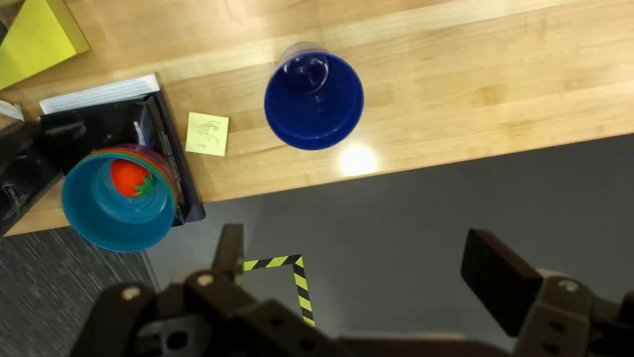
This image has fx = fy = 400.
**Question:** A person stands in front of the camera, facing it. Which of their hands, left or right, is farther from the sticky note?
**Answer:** left

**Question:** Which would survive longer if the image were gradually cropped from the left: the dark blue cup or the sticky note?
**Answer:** the dark blue cup

